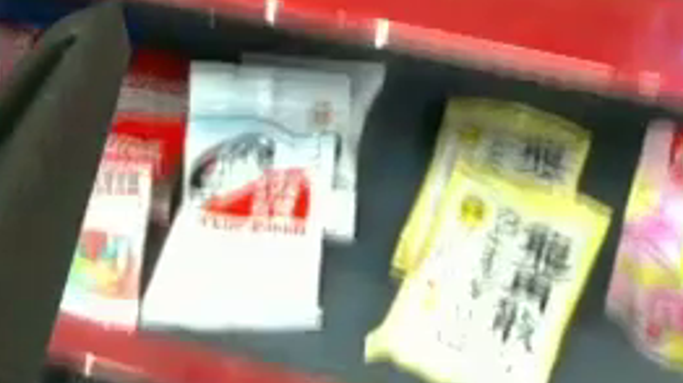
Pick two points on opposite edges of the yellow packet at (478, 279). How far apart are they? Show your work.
Physical span ≈ 11.6 cm
Opposite edges: (429, 257), (569, 320)
Span in pixels = sqrt((569 - 429)^2 + (320 - 257)^2) = 154 px
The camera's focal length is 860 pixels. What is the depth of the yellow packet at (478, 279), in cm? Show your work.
Distance = focal length * physical span / span in pixels = 860 * 11.6 / 154 = 64.8 cm
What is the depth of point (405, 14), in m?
0.329
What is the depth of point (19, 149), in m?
0.094
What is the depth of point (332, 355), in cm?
64.2
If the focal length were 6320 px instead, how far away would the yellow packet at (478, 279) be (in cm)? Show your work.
Distance = focal length * physical span / span in pixels = 6320 * 11.6 / 154 = 476.1 cm
